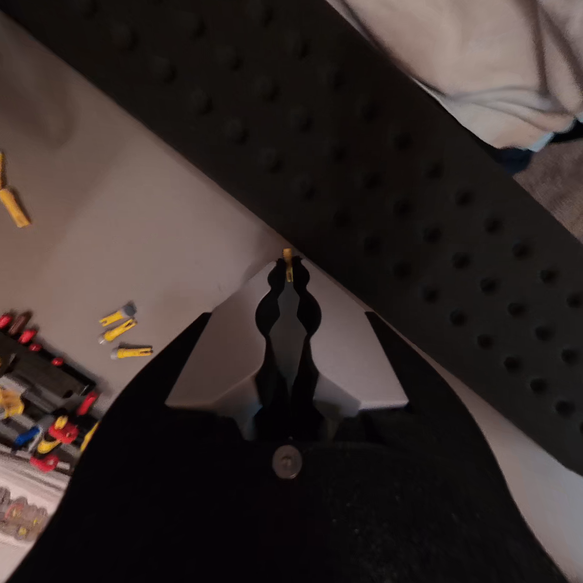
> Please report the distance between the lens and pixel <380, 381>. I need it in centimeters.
I'd say 7.0 cm.
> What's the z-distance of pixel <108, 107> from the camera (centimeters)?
Maybe 13.7 cm.
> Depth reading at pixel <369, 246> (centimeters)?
About 13.1 cm from the camera.
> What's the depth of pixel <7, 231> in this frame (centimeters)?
14.9 cm from the camera.
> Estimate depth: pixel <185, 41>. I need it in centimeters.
Approximately 11.4 cm.
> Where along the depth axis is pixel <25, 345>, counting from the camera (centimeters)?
It's 15.5 cm away.
